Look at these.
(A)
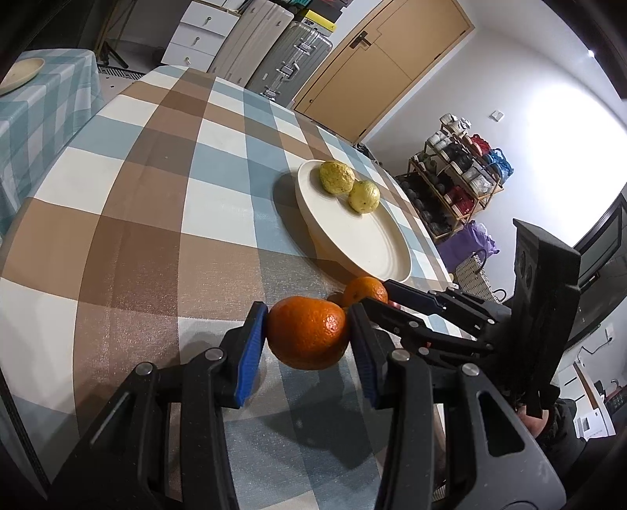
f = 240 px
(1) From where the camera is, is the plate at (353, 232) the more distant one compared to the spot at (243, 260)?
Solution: yep
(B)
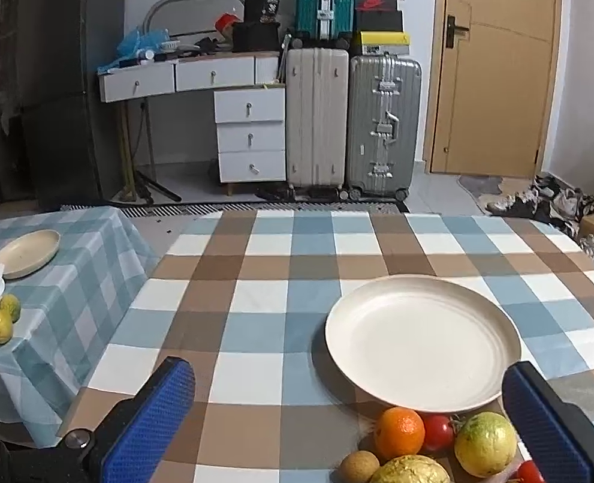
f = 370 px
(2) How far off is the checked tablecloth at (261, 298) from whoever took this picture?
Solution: 43.7 cm
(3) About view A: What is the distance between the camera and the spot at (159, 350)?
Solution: 10.7 cm
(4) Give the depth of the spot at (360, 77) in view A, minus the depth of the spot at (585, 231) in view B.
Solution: 60.7 cm
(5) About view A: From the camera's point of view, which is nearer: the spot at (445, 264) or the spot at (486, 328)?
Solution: the spot at (486, 328)
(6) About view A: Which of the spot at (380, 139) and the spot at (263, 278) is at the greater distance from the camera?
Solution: the spot at (380, 139)
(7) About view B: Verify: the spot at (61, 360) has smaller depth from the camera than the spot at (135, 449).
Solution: nope
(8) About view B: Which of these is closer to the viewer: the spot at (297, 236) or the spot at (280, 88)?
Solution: the spot at (297, 236)
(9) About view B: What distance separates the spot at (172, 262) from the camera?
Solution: 51.3 cm
